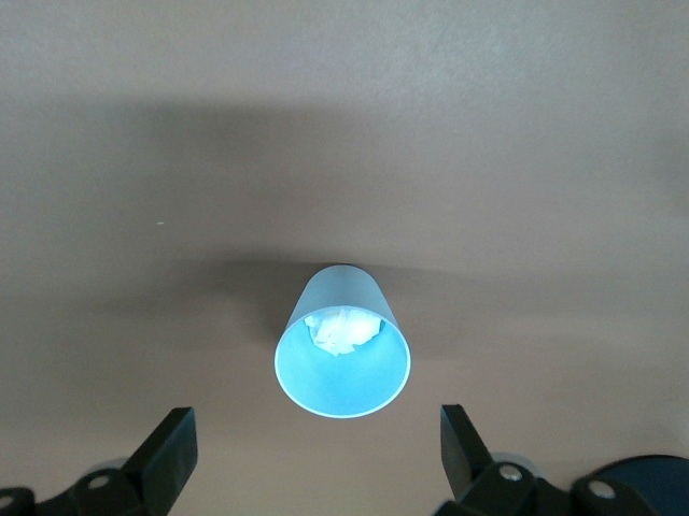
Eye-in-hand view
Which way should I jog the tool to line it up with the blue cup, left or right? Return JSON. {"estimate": "right"}
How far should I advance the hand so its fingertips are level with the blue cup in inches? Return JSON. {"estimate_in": 3.8}
